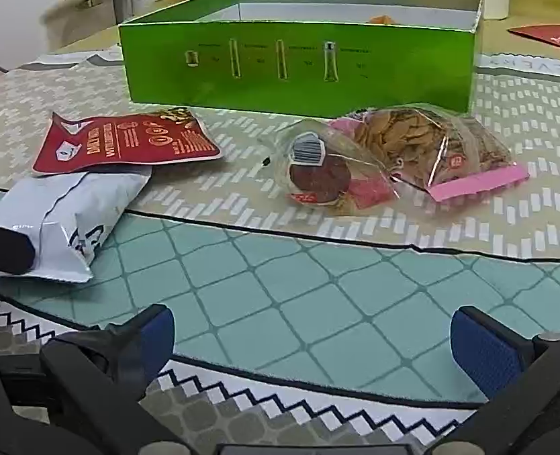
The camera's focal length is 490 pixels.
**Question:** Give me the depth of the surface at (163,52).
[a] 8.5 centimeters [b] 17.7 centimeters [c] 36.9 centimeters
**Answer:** [c]

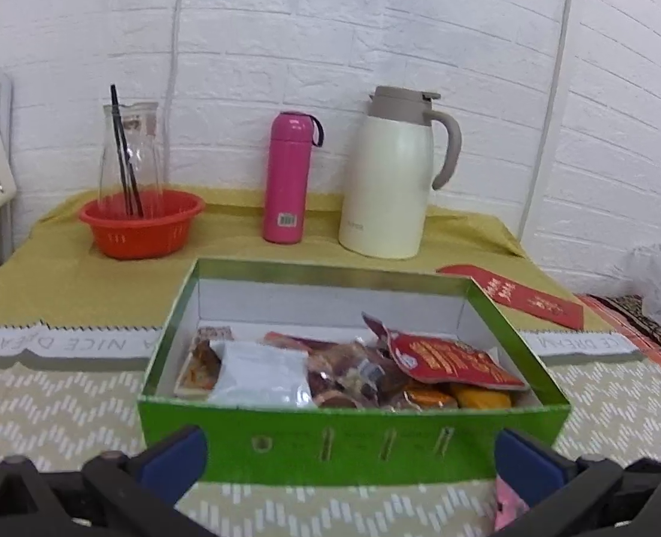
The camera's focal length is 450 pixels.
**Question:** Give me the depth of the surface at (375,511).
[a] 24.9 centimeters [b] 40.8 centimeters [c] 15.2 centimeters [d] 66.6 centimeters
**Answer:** [a]

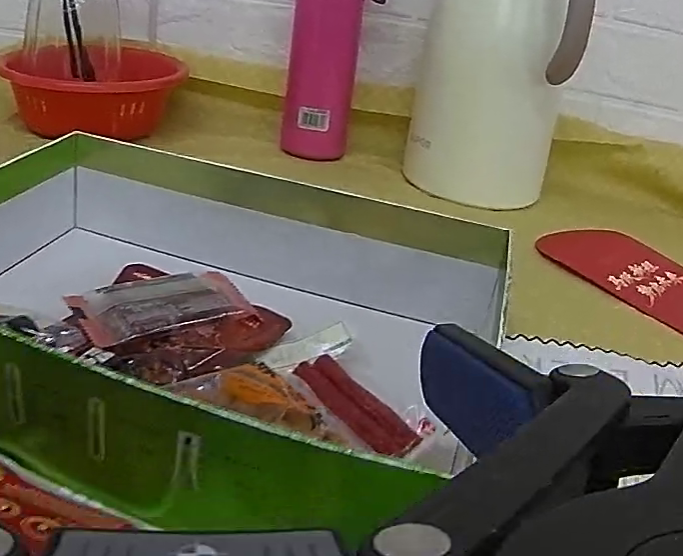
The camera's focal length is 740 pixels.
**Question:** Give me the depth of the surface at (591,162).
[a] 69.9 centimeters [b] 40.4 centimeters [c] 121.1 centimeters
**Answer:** [a]

